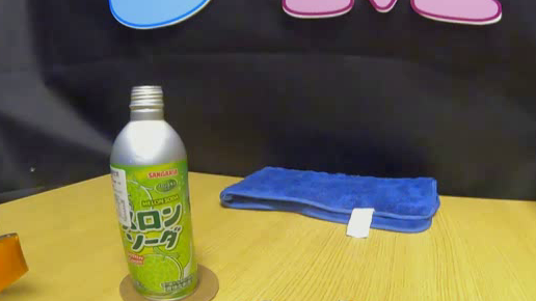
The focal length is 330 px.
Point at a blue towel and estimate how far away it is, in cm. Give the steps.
Position in the image: (318, 194)
Opposite edges: (222, 191), (438, 206)
Apparent size = √((438 - 222)² + (206 - 191)²) = 217 px
Actual size ≈ 36.9 cm
Depth = focal length × actual size / apparent size = 330 × 36.9 / 217 = 56.1 cm
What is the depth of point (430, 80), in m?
0.541
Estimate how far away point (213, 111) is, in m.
0.668
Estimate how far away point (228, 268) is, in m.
0.346
